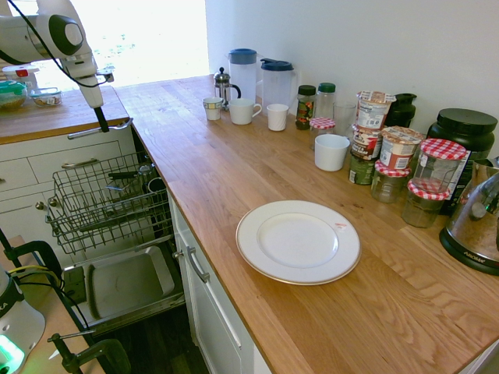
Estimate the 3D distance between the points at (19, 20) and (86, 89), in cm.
18.2
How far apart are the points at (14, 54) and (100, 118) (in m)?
0.250
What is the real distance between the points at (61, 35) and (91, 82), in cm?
12.3
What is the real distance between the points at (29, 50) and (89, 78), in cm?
13.1
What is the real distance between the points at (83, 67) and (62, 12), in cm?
12.2
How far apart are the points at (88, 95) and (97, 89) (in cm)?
2.7
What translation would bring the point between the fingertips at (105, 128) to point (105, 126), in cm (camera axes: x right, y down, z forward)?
0.6, -0.5, -1.3
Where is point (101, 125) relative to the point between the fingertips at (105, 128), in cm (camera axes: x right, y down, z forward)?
-0.2, -0.6, -2.0
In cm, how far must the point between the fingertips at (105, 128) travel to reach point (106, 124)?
2.2
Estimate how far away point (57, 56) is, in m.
0.700
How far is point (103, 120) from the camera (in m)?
0.897
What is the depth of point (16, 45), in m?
0.664
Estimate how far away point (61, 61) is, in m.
0.780
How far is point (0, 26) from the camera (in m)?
0.648
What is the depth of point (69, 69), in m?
0.753
